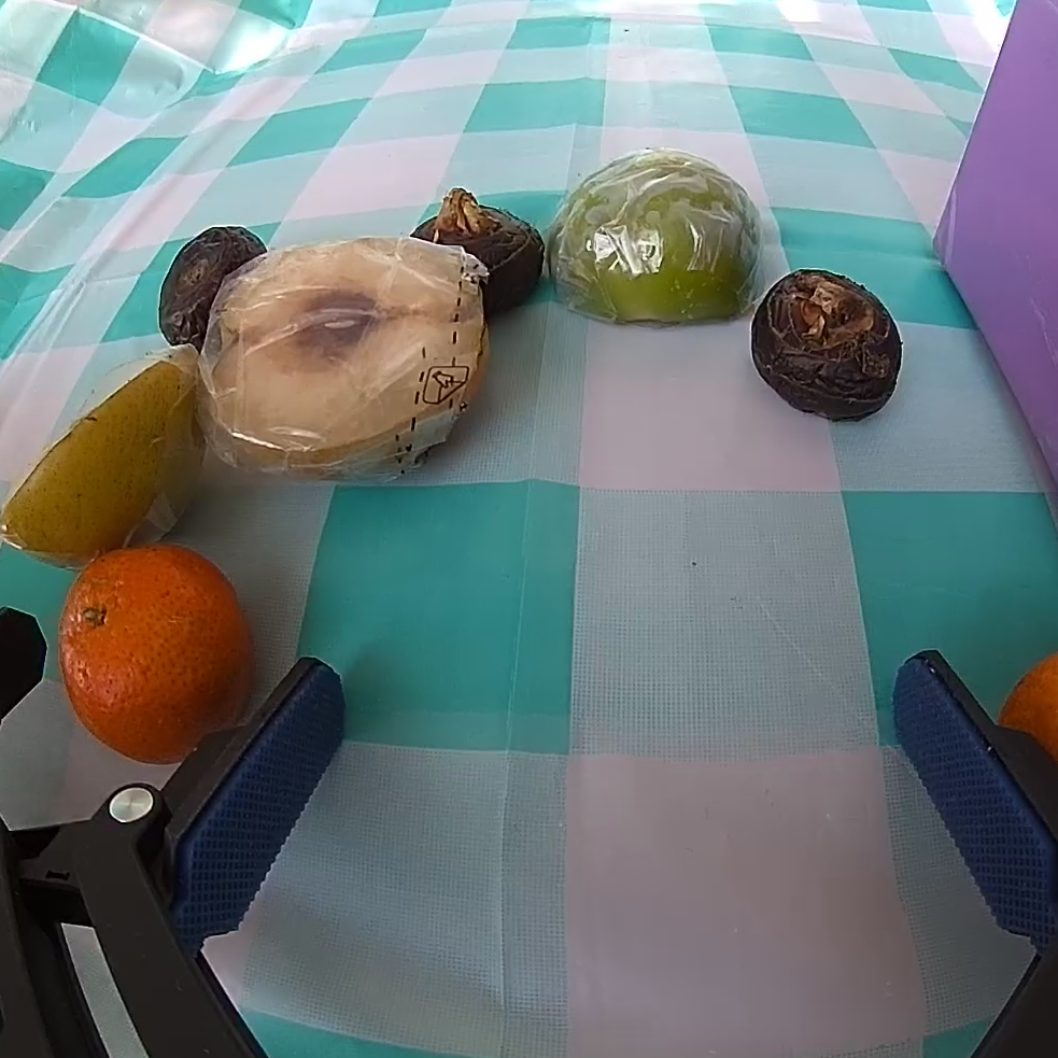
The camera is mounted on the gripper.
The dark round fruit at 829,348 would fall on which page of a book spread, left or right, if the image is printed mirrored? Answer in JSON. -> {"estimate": "left"}
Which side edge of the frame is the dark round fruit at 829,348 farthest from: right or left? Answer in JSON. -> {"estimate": "left"}
